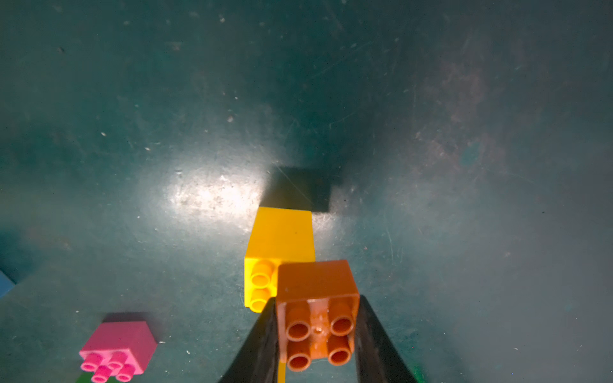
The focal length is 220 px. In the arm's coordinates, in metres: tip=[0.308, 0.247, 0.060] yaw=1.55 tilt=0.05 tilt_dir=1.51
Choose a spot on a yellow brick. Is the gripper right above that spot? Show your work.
Yellow brick: at (282, 233)
Spot straight below the gripper: (311, 311)
Gap right in the image ≈ -0.013 m
Gap up in the image ≈ 0.019 m
Image right, in the arm's axes = (cos(yaw), sin(yaw)) = (cos(1.55), sin(1.55)) = (0.021, 1.000)
Image up, in the arm's axes = (-sin(yaw), cos(yaw)) = (-1.000, 0.021)
Move = gap right × image right + gap up × image up = -0.013 × (0.021, 1.000) + 0.019 × (-1.000, 0.021) = (-0.019, -0.013) m
Target = tip + move = (0.308, 0.247) + (-0.019, -0.013) = (0.289, 0.234) m
Length of the move = √((-0.019)² + (-0.013)²) = 0.023 m
Lined up (within 0.02 m)? 0.023 ≥ 0.02, so no
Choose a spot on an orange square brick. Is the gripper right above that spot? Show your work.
Orange square brick: at (318, 296)
Spot straight below the gripper: (311, 311)
Gap right in the image ≈ 0.001 m
Gap up in the image ≈ 0.025 m
Image right, in the arm's axes = (cos(yaw), sin(yaw)) = (cos(1.55), sin(1.55)) = (0.021, 1.000)
Image up, in the arm's axes = (-sin(yaw), cos(yaw)) = (-1.000, 0.021)
Move = gap right × image right + gap up × image up = 0.001 × (0.021, 1.000) + 0.025 × (-1.000, 0.021) = (-0.025, 0.002) m
Target = tip + move = (0.308, 0.247) + (-0.025, 0.002) = (0.283, 0.249) m
Length of the move = √((-0.025)² + 0.002²) = 0.025 m
Lined up (within 0.02 m)? 0.025 ≥ 0.02, so no
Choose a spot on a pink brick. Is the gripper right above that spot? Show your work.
Pink brick: at (118, 351)
Spot straight below the gripper: (311, 311)
Gap right in the image ≈ -0.132 m
Gap up in the image ≈ -0.075 m
Image right, in the arm's axes = (cos(yaw), sin(yaw)) = (cos(1.55), sin(1.55)) = (0.021, 1.000)
Image up, in the arm's axes = (-sin(yaw), cos(yaw)) = (-1.000, 0.021)
Move = gap right × image right + gap up × image up = -0.132 × (0.021, 1.000) + (-0.075) × (-1.000, 0.021) = (0.072, -0.134) m
Target = tip + move = (0.308, 0.247) + (0.072, -0.134) = (0.380, 0.113) m
Length of the move = √(0.072² + (-0.134)²) = 0.152 m
Lined up (within 0.02 m)? 0.152 ≥ 0.02, so no
